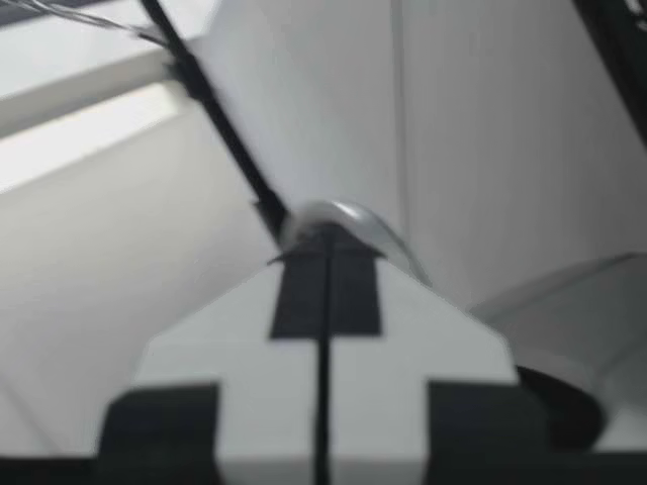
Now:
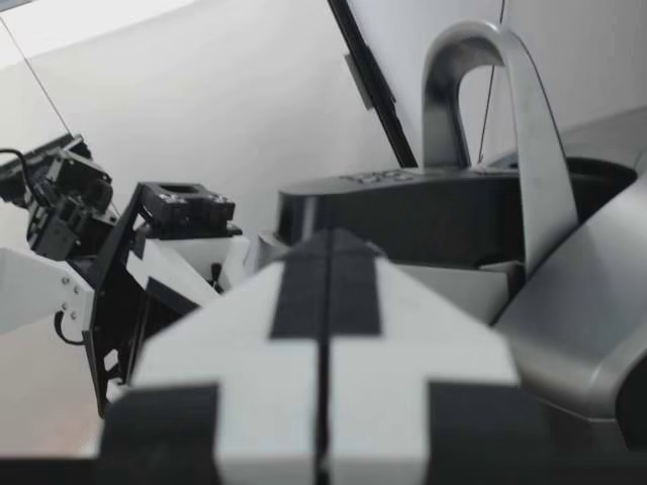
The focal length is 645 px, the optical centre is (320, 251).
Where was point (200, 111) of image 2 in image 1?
[98, 276]
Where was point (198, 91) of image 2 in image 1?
[94, 254]
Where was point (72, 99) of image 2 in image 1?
out of view
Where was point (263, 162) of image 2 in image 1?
[173, 325]
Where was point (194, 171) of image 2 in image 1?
[95, 342]
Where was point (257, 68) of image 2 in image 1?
[158, 224]
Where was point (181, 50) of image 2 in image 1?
[72, 211]
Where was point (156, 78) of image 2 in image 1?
[45, 243]
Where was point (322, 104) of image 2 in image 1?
[235, 257]
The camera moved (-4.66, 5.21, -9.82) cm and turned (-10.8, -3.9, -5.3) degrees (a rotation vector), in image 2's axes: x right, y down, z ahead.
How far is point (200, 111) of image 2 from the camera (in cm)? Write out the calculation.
Match in image 1: (98, 276)
Lens distortion: small
Without the rotation = (98, 276) rotated by (10.8, 3.9, 5.3) degrees = (148, 136)
Shift in x = 148 - 200 = -52 px
Pixels from centre = 148 - 320 = -172 px
Depth = (focal length × move right - pixels from centre × move ahead) / shift = (645 × (-4.66) - (-172) × (-9.82)) / (-52) = (-3005.7 - 1689.04) / (-52) = -4694.74 / (-52) = 90.3 cm
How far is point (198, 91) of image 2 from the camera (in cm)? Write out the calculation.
Match in image 1: (94, 254)
Lens distortion: small
Without the rotation = (94, 254) rotated by (10.8, 3.9, 5.3) degrees = (145, 113)
Shift in x = 145 - 198 = -53 px
Pixels from centre = 145 - 320 = -175 px
Depth = (focal length × move right - pixels from centre × move ahead) / shift = (645 × (-4.66) - (-175) × (-9.82)) / (-53) = (-3005.7 - 1718.5) / (-53) = -4724.2 / (-53) = 89.1 cm
